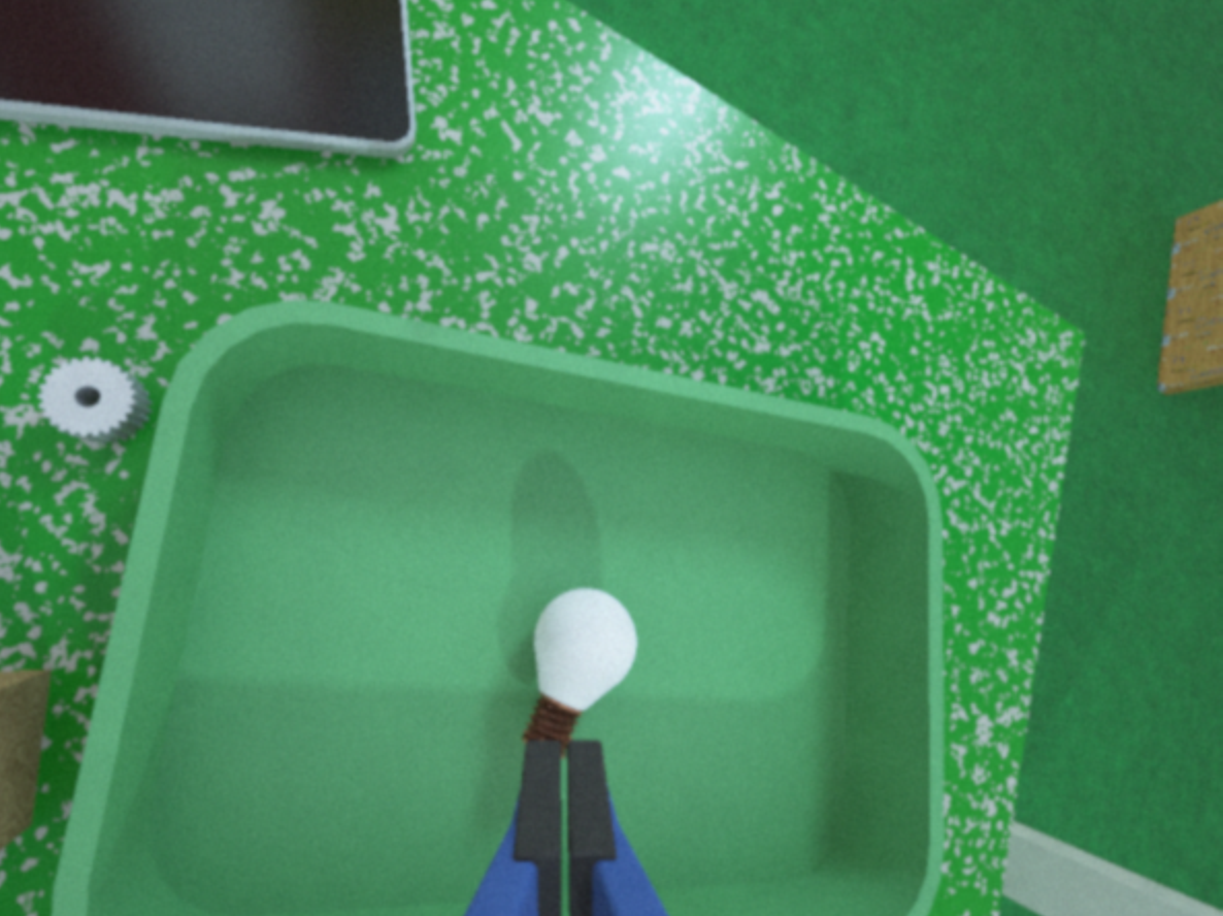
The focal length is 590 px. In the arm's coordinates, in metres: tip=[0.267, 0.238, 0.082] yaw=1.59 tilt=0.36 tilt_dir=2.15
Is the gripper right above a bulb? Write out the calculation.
Bulb: at (578, 661)
Spot straight below the gripper: (476, 676)
Error right in the picture ~ 0.028 m
Error up in the picture ~ 0.009 m
Picture right, in the arm's axes = (cos(yaw), sin(yaw)) = (cos(1.59), sin(1.59)) = (-0.019, 1.000)
Picture up, in the arm's axes = (-sin(yaw), cos(yaw)) = (-1.000, -0.019)
Move = error right * picture right + error up * picture up = 0.028 * (-0.019, 1.000) + 0.009 * (-1.000, -0.019) = (-0.010, 0.028) m
New position = tip + move = (0.267, 0.238) + (-0.010, 0.028) = (0.257, 0.266) m
Length of the move = sqrt((-0.010)**2 + 0.028**2) = 0.030 m
Lined up (within 0.02 m)? 0.030 >= 0.02, so no
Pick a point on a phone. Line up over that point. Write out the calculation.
Phone: at (170, 52)
Spot straight below the gripper: (476, 676)
Error right in the picture ~ -0.109 m
Error up in the picture ~ 0.220 m
Picture right, in the arm's axes = (cos(yaw), sin(yaw)) = (cos(1.59), sin(1.59)) = (-0.019, 1.000)
Picture up, in the arm's axes = (-sin(yaw), cos(yaw)) = (-1.000, -0.019)
Move = error right * picture right + error up * picture up = -0.109 * (-0.019, 1.000) + 0.220 * (-1.000, -0.019) = (-0.218, -0.113) m
New position = tip + move = (0.267, 0.238) + (-0.218, -0.113) = (0.049, 0.125) m
Length of the move = sqrt((-0.218)**2 + (-0.113)**2) = 0.246 m
Lined up already (within 0.02 m)? 0.246 >= 0.02, so no
